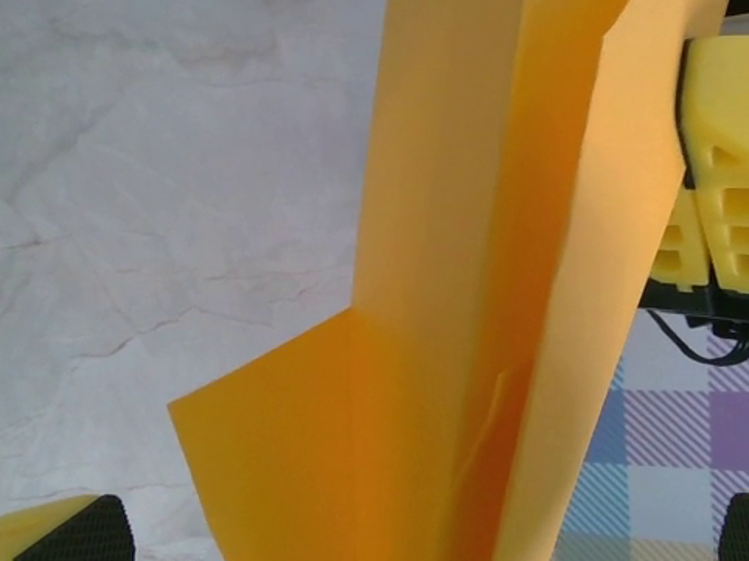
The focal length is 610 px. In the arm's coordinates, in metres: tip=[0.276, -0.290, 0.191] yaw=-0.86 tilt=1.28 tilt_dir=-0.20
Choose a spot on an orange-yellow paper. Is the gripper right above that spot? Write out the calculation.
Orange-yellow paper: pixel (543, 28)
Going straight down, the gripper lands at: (423, 525)
Offset right in the picture ≈ -0.014 m (measured parallel to the ground, though from here the point appears right of the landing spot)
Offset up in the picture ≈ 0.069 m
Picture right, in the arm's axes = (cos(yaw), sin(yaw)) = (cos(-0.86), sin(-0.86)) = (0.652, -0.758)
Picture up, in the arm's axes = (-sin(yaw), cos(yaw)) = (0.758, 0.652)
Move = offset right × picture right + offset up × picture up = -0.014 × (0.652, -0.758) + 0.069 × (0.758, 0.652) = (0.043, 0.056) m
Goal = tip + move = (0.276, -0.290) + (0.043, 0.056) = (0.319, -0.234) m
Length of the move = √(0.043² + 0.056²) = 0.071 m
Lined up (within 0.02 m)? 0.071 ≥ 0.02, so no
